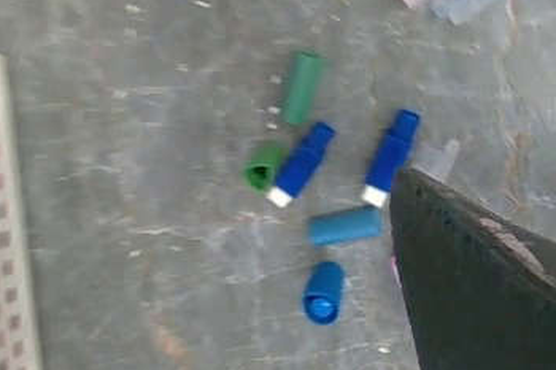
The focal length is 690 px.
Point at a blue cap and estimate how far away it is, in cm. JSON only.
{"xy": [320, 304], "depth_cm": 28.5}
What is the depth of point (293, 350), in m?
0.325
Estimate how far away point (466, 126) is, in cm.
28.0
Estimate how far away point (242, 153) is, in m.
0.310
